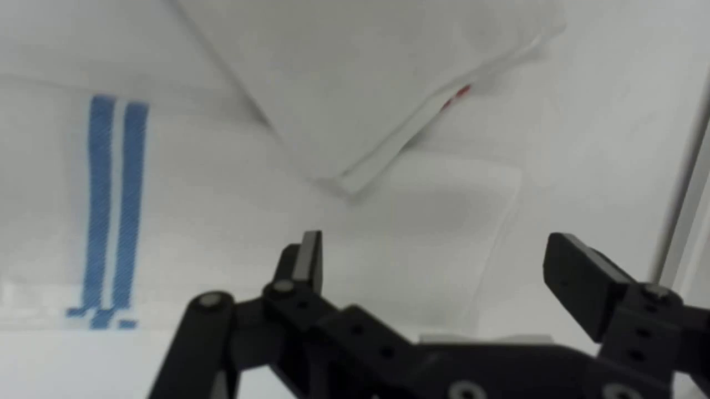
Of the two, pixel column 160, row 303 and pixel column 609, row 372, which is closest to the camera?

pixel column 609, row 372

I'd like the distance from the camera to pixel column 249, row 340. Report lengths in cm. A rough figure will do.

11 cm

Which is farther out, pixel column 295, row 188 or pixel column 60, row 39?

pixel column 295, row 188

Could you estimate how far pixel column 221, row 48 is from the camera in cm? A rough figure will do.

21 cm

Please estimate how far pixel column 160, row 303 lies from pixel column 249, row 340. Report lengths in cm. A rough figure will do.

17 cm

